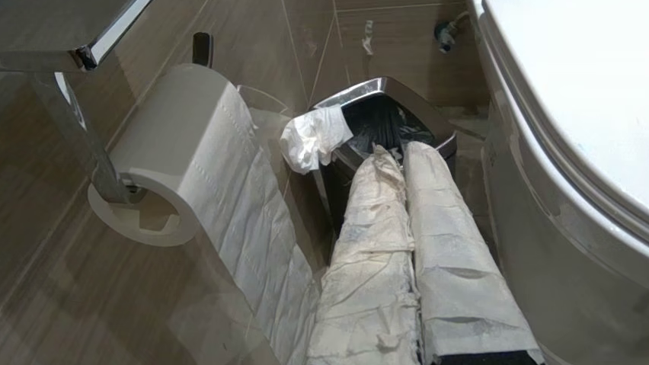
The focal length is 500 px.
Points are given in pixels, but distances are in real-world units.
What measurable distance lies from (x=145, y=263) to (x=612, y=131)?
434mm

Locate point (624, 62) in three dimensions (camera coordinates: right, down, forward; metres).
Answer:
(0.331, -0.133, 0.528)

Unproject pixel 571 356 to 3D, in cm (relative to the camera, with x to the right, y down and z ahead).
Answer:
(35.6, 25.2, 68.8)

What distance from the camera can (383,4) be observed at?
1192 millimetres

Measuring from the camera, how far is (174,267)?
45.0 cm

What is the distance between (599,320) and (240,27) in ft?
1.797

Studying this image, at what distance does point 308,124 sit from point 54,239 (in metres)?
0.503

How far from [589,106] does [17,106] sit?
0.487m

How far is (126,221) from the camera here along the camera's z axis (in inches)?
11.84

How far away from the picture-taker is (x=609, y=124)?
0.461 meters

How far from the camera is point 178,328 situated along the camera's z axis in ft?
1.500

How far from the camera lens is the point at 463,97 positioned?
1.320m

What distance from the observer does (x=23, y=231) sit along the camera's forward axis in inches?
11.49

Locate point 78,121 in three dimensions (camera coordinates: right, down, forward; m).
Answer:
(-0.108, -0.027, 0.223)

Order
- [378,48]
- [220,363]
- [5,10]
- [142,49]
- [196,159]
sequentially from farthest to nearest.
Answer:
[378,48] > [220,363] > [142,49] > [196,159] > [5,10]

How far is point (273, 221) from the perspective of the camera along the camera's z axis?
0.405m

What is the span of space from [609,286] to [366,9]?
3.016ft

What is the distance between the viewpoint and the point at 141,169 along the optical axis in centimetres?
27.0

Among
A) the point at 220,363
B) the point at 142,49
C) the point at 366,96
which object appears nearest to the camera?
the point at 142,49

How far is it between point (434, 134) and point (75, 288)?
583 mm

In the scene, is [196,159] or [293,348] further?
[293,348]

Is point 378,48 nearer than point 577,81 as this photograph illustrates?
No
